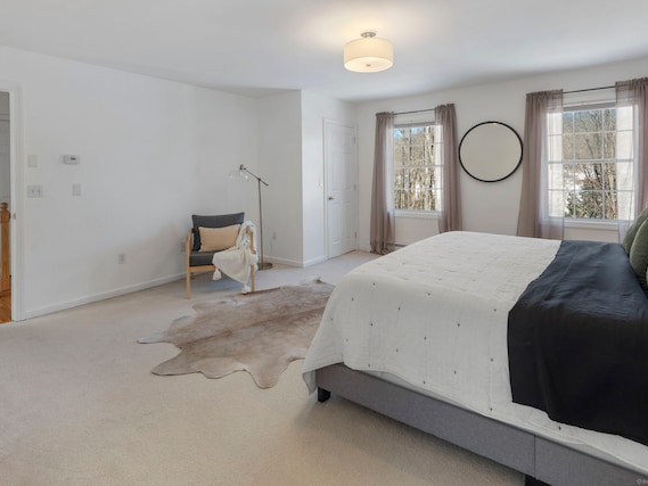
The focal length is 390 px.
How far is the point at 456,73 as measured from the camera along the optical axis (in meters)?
4.65

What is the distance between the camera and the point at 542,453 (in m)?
1.46

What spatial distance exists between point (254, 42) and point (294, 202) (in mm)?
2497

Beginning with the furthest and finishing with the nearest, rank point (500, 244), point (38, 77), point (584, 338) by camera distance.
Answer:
point (38, 77) → point (500, 244) → point (584, 338)

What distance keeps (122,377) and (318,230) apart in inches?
148

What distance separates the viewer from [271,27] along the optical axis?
10.6ft

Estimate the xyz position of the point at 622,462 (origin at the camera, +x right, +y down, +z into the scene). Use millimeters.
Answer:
(1000, 736, 1300)

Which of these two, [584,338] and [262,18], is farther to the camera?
[262,18]

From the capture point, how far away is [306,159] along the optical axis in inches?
222

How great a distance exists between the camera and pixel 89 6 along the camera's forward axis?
282 cm

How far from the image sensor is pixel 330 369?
6.90 ft

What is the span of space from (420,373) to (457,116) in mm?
4642

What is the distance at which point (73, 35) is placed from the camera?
3.35 m

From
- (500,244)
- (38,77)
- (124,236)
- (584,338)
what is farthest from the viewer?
(124,236)

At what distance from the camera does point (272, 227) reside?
6062mm

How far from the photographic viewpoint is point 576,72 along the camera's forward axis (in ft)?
15.0

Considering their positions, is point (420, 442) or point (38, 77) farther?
point (38, 77)

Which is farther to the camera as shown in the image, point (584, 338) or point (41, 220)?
point (41, 220)

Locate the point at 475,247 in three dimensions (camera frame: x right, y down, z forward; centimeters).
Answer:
(111, 3, 287)

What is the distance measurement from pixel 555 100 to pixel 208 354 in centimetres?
476

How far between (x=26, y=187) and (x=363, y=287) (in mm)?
3540

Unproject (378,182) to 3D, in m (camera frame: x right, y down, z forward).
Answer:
(0.87, -0.96, 6.27)

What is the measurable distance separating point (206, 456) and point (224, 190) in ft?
14.0
